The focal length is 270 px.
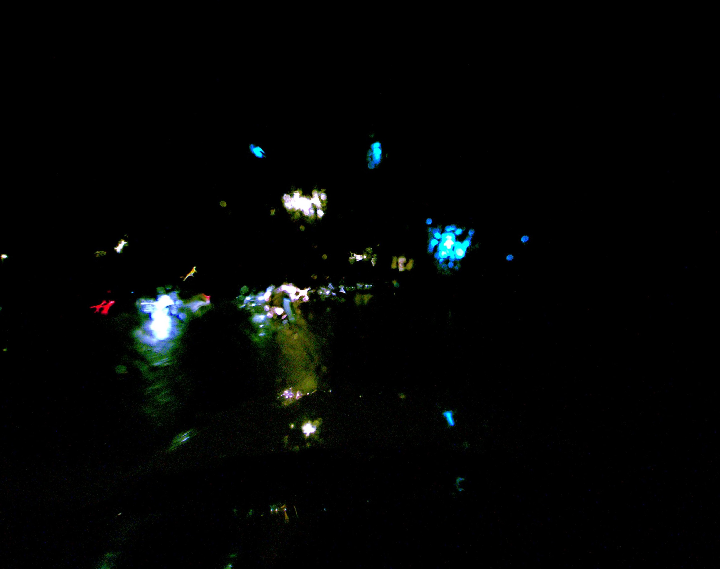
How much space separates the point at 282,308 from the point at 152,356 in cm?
1249

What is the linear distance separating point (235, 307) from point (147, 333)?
727 centimetres

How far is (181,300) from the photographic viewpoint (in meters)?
19.1

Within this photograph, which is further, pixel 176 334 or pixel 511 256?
pixel 176 334

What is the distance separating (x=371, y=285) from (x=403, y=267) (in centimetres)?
4637

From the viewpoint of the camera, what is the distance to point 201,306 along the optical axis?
835 inches

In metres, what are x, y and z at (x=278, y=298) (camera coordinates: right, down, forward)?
(-9.10, 1.60, 28.26)

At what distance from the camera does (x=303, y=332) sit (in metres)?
9.25

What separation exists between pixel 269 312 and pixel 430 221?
12.9 meters

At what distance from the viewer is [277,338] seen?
27.0 feet

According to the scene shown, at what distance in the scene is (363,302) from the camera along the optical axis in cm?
6895

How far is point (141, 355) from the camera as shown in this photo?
6.34 m

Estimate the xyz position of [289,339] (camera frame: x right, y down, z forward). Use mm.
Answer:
(-2307, 1688, 8222)

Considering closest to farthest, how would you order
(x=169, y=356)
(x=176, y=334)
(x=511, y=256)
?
(x=511, y=256) → (x=169, y=356) → (x=176, y=334)

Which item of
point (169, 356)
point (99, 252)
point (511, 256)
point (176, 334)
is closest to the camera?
point (511, 256)

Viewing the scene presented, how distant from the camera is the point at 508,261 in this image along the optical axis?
585 cm

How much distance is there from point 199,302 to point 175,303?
242 centimetres

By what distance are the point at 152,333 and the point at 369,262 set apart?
60.2 m

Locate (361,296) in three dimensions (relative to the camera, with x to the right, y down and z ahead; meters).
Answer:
(-0.86, 3.48, 69.08)

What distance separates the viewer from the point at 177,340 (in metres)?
8.12

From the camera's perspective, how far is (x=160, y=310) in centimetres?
1795

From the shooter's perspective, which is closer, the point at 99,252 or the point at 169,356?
the point at 169,356
